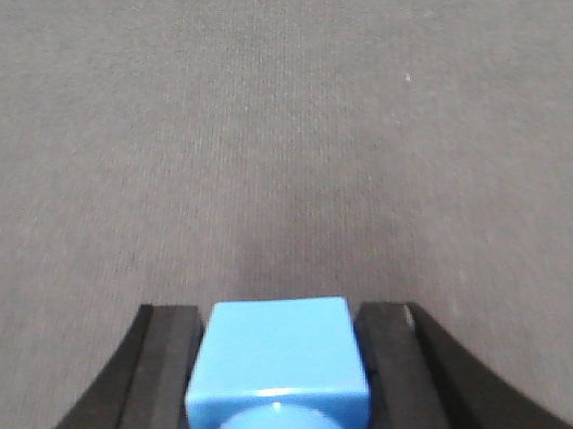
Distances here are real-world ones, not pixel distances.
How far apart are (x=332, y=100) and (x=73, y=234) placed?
0.510 ft

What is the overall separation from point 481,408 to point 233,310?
48mm

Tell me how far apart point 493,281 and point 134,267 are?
0.171m

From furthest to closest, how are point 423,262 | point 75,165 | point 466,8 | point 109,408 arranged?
point 466,8, point 75,165, point 423,262, point 109,408

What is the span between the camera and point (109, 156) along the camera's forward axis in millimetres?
292

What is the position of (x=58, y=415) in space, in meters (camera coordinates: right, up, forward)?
(-0.099, -0.087, 0.236)

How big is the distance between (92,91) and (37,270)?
110 millimetres

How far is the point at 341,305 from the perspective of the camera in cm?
10.6

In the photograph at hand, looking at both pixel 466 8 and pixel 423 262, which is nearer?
pixel 423 262

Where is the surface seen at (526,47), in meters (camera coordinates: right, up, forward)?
(0.138, 0.097, 0.313)

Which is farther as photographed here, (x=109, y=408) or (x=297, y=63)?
(x=297, y=63)

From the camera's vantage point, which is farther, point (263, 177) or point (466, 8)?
point (466, 8)

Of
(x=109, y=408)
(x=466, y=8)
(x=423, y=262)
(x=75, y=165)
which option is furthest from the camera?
(x=466, y=8)

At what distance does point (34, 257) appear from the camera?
26.8cm

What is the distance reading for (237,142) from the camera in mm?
292

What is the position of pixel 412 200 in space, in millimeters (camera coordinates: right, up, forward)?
(64, 7, 275)

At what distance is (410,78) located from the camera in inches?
12.07

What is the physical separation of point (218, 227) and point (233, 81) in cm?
9.2

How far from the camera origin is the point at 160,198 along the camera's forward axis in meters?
0.279

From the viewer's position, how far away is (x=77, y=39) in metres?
0.330

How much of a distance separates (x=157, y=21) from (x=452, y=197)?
208 millimetres

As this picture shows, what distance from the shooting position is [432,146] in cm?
28.7

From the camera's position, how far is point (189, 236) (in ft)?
0.883
